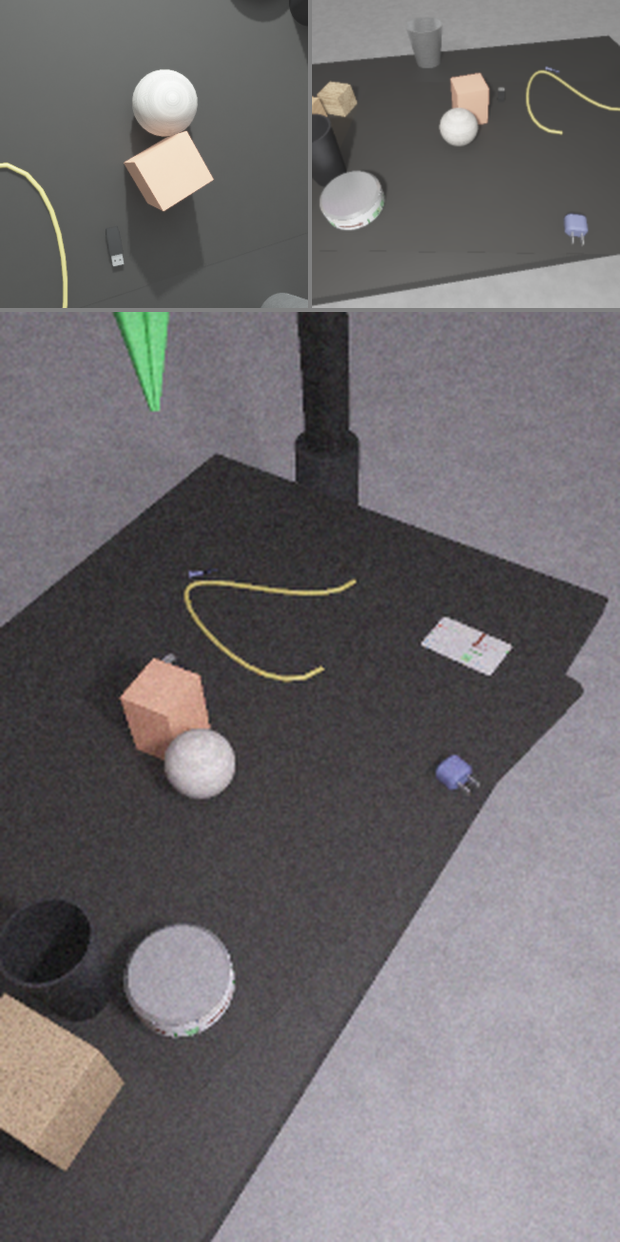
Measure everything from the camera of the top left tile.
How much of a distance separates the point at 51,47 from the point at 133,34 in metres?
0.087

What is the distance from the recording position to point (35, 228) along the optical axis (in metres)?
0.410

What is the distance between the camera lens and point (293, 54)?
47.5cm

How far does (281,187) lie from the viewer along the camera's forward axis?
0.467 meters

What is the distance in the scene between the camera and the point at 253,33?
0.465 meters

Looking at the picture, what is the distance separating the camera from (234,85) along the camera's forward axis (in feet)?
1.505

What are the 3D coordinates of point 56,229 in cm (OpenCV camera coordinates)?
(-10.1, 7.9, 40.9)

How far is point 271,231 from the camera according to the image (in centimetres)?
46.3

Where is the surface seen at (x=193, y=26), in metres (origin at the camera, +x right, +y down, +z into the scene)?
(0.045, -0.142, 0.451)

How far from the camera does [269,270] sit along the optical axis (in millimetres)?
462

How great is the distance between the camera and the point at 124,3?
436 mm

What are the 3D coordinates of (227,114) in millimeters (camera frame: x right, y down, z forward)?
(86, -45, 456)

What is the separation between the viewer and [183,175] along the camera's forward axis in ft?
1.189
